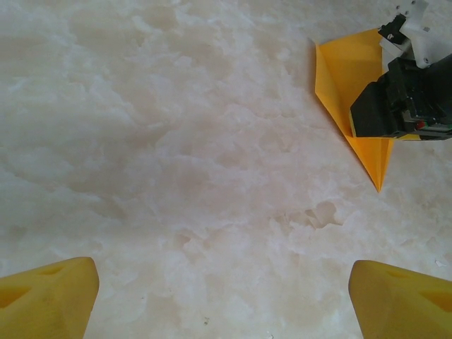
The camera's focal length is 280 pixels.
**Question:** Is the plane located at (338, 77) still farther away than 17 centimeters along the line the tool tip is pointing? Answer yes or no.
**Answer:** Yes.

